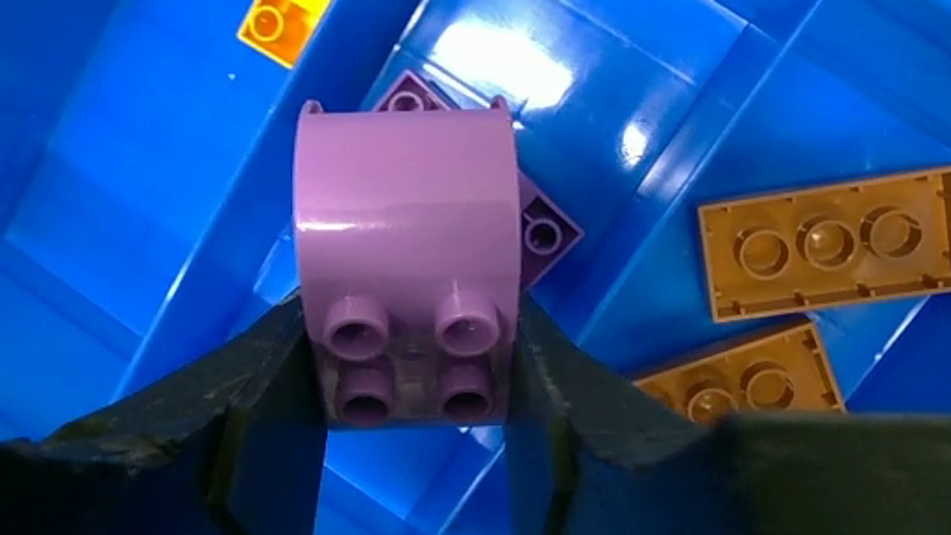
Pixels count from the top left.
Compared with the blue tray at (x=707, y=12), is the purple lego at (x=406, y=195) further right or left in the photo?
(A) right
(B) left
-> B
If the gripper travels 40 mm the way it's pointing, do its fingertips pass the point level with the blue tray at (x=707, y=12)?
(A) No
(B) Yes
-> A
Does moving the blue tray at (x=707, y=12) to where the purple lego at (x=406, y=195) is mean moving it farther from the camera or closer to the camera?
(A) closer
(B) farther
-> A
